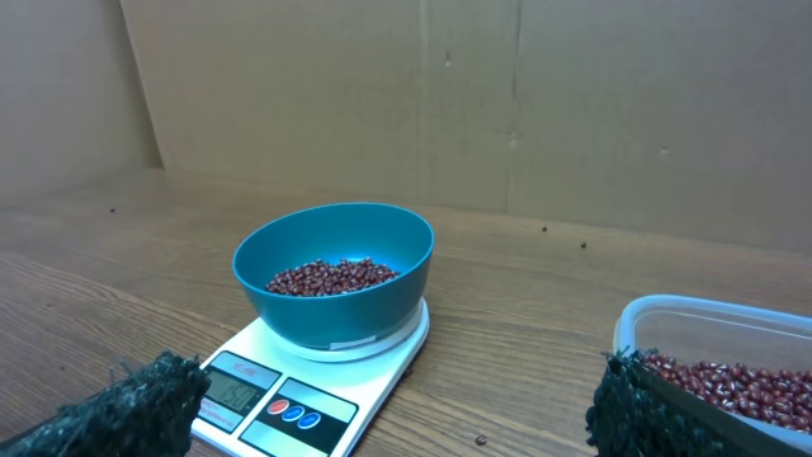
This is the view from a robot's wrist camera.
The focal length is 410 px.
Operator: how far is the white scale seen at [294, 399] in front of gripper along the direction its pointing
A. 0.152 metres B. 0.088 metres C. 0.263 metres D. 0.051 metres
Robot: A
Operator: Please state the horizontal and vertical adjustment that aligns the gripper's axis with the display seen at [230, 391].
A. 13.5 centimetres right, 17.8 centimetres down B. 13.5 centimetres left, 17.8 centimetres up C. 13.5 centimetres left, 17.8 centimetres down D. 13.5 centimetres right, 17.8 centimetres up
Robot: C
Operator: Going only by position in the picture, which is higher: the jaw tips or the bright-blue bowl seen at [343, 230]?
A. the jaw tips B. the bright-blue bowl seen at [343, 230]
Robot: B
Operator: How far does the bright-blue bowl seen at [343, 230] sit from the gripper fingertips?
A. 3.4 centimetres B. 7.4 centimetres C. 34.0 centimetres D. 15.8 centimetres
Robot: C
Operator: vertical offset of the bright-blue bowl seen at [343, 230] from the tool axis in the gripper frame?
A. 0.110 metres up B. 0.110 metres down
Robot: B
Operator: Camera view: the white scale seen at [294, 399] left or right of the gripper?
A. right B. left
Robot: B
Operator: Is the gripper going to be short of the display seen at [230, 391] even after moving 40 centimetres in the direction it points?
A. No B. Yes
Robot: A
